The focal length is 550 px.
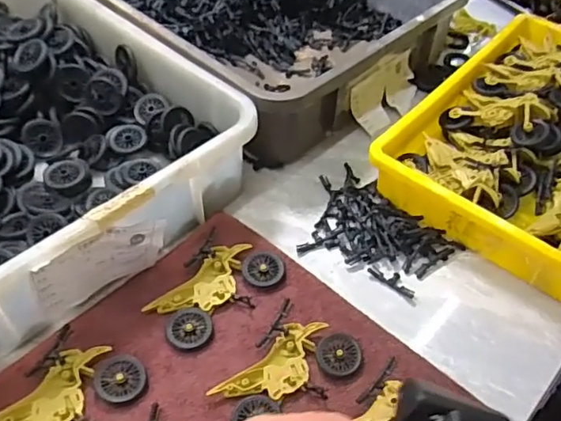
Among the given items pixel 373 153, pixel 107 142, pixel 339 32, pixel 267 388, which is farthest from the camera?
pixel 339 32

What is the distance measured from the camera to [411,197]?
53.9cm

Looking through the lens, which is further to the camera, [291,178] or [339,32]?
[339,32]

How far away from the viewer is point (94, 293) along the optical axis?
0.48 metres

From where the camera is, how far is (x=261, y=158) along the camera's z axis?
601 mm

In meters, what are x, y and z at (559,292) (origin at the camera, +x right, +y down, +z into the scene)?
(0.257, 0.075, 0.477)

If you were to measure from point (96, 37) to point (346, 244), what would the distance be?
0.36 metres

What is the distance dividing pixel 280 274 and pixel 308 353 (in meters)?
0.08

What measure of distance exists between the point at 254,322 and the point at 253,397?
7.3 cm

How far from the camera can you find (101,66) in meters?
0.62

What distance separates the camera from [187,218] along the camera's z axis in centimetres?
53.3

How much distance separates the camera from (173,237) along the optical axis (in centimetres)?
52.8

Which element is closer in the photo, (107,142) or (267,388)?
(267,388)

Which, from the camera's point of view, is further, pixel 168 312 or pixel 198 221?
pixel 198 221

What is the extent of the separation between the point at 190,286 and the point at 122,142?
0.19 m

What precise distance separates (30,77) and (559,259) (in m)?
0.54

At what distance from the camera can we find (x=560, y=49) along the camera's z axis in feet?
2.12

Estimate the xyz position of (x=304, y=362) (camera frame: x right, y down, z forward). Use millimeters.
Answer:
(20, 123, 435)

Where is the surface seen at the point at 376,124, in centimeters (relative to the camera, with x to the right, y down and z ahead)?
(11.2, -9.7, 63.8)

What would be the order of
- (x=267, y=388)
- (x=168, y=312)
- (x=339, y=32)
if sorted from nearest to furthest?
(x=267, y=388) < (x=168, y=312) < (x=339, y=32)

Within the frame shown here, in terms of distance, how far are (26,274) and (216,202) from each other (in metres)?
0.18

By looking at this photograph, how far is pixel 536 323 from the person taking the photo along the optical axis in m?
0.47

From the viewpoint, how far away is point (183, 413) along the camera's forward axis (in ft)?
1.36
